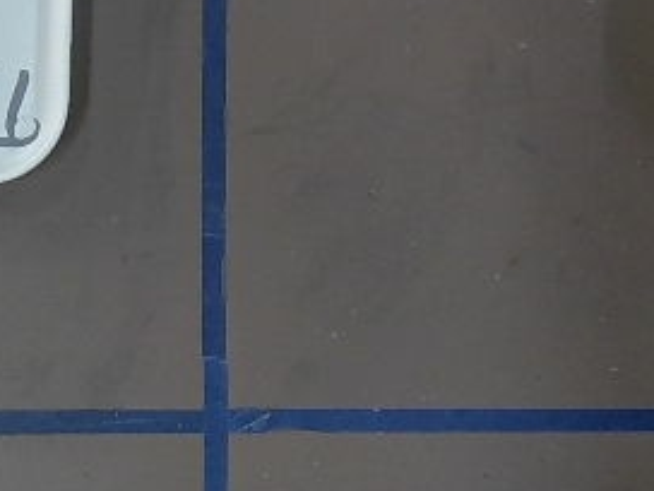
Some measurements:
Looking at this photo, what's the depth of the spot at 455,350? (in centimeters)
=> 47.6 centimeters
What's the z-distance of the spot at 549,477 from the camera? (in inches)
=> 18.9 inches
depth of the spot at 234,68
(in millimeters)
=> 464 millimeters
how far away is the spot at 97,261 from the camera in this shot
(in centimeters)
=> 45.2 centimeters
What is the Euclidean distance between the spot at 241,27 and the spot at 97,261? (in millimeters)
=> 112 millimeters
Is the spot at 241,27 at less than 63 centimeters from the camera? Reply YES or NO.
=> YES
